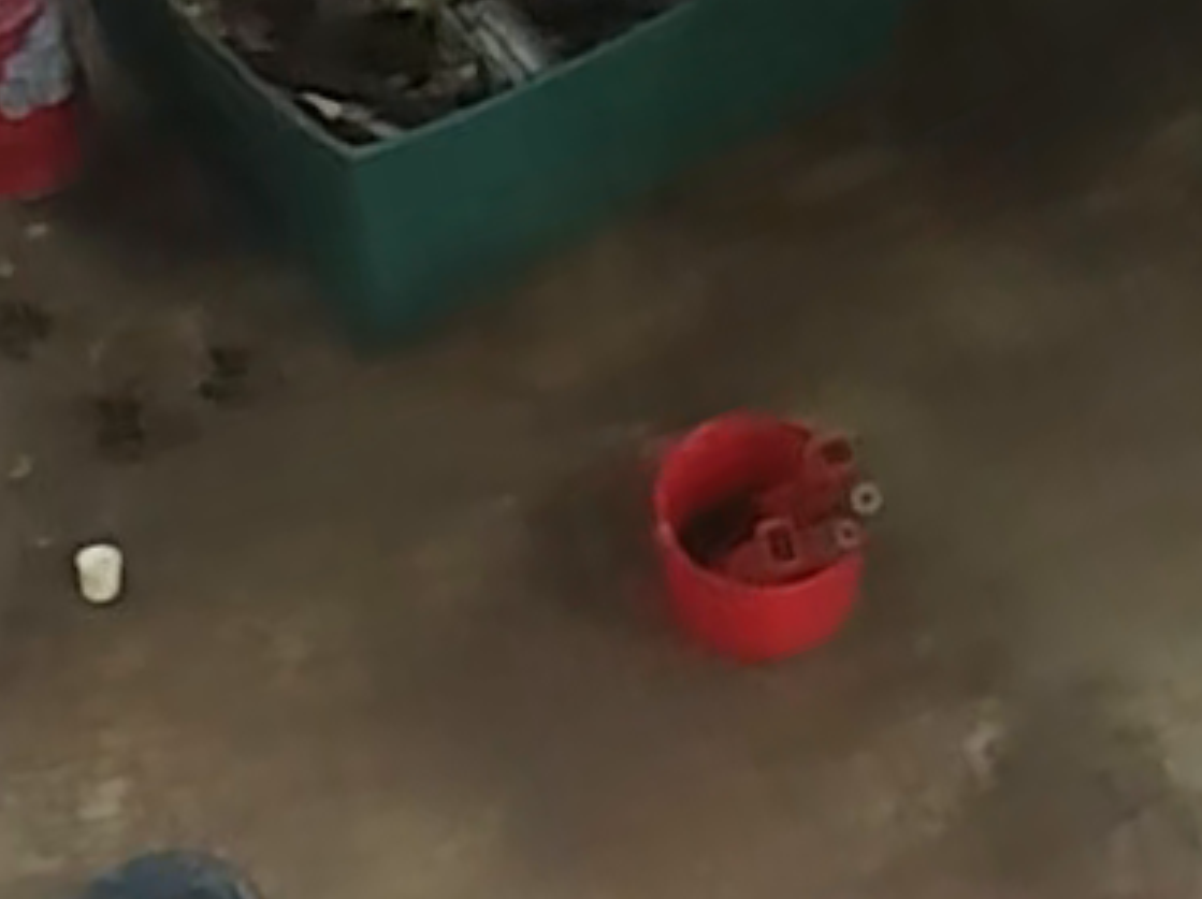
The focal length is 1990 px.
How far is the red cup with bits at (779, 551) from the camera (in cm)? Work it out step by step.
Endpoints: (765, 413), (765, 661)
Actual size ≈ 8.0 cm
Size in the image = 661 − 413 = 248 px
Depth = focal length × actual size / size in the image = 1990 × 8.0 / 248 = 64.2 cm
